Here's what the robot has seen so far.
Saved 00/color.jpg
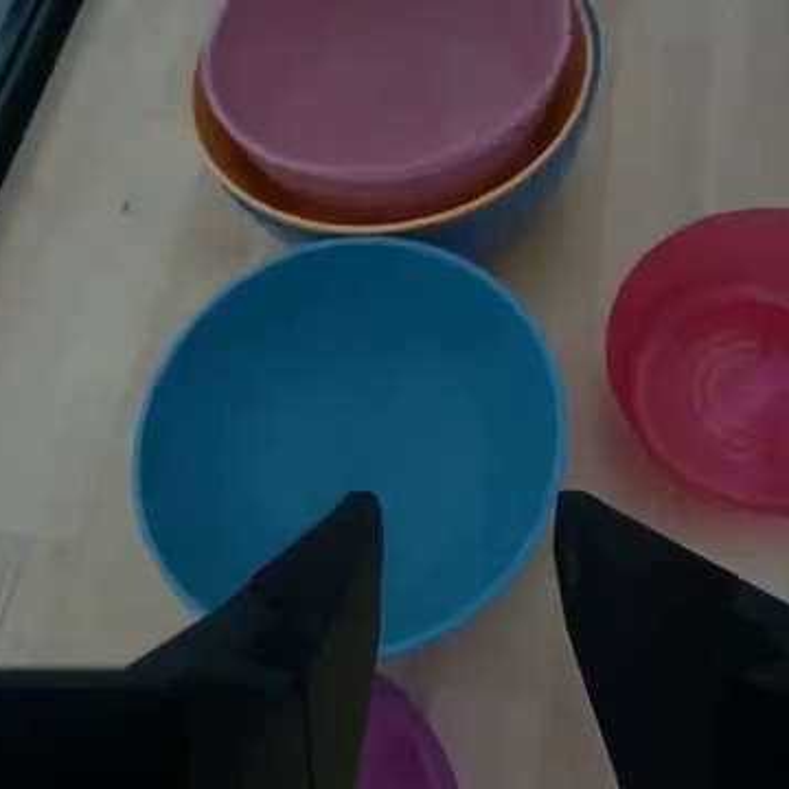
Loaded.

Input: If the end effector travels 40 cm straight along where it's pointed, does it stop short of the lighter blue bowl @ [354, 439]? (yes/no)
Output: No
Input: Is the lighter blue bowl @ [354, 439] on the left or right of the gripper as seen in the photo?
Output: left
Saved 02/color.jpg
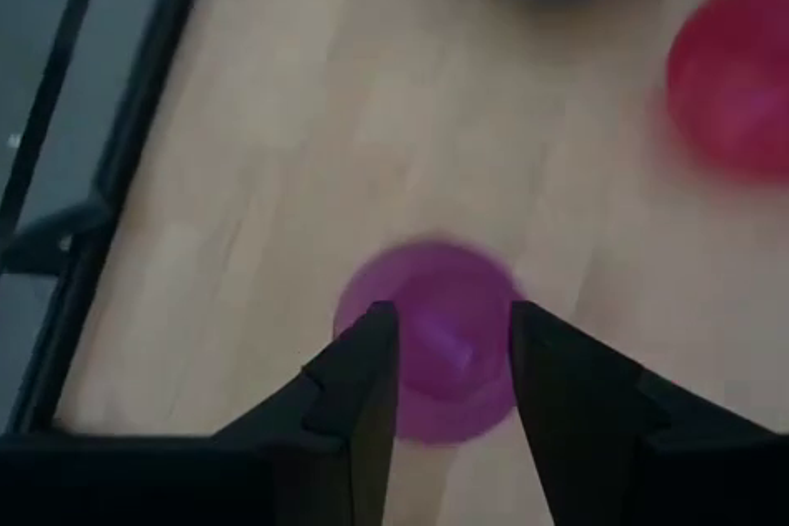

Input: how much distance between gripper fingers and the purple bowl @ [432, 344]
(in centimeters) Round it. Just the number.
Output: 26
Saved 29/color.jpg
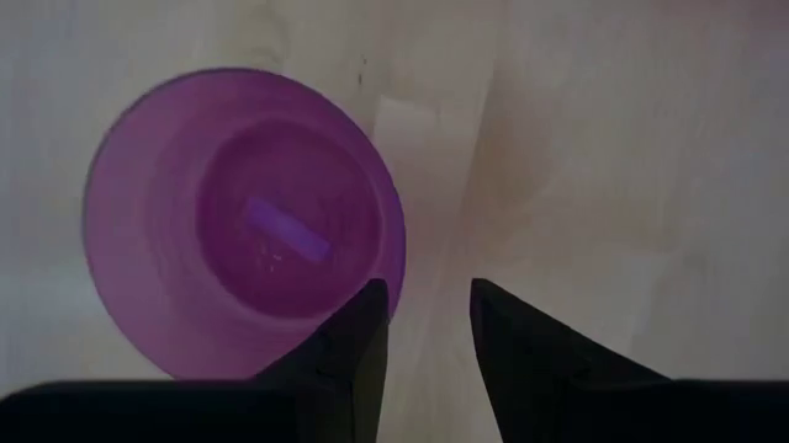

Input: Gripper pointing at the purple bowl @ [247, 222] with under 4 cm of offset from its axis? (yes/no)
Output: No
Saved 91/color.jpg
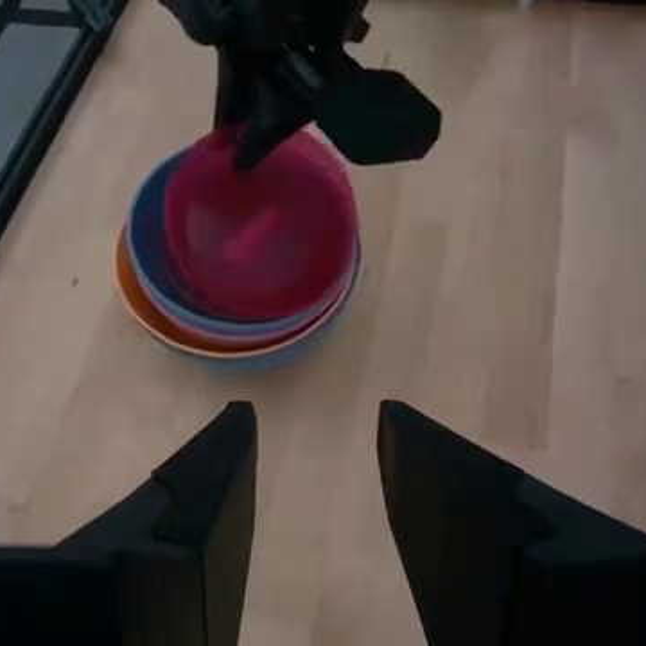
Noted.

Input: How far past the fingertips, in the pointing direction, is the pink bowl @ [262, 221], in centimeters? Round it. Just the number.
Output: 29
